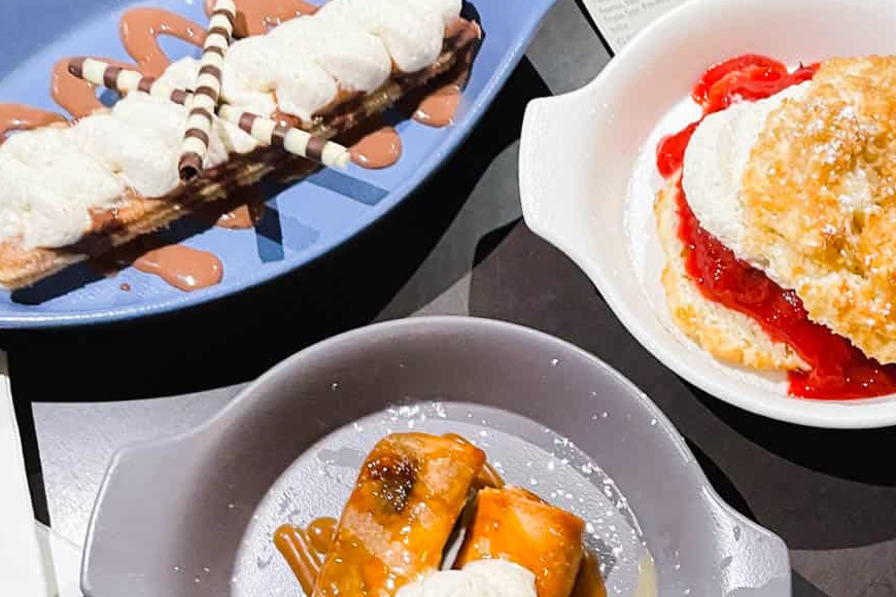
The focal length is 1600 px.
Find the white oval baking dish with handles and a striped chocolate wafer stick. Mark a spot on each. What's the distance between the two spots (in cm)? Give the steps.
White oval baking dish with handles: pixel (807, 27), depth: about 54.4 cm
Striped chocolate wafer stick: pixel (226, 111), depth: about 53.0 cm
Gap across the image: about 19.7 cm
Depth gap = 54.4 - 53.0 = 1.4 cm
Total distance = sqrt(gap across the image^2 + depth gap^2) = sqrt(19.7^2 + 1.4^2) = 19.7 cm
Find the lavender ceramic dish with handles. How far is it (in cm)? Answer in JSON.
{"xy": [311, 465], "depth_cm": 51.0}
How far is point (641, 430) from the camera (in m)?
0.493
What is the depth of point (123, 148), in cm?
51.8
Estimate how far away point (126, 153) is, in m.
0.517
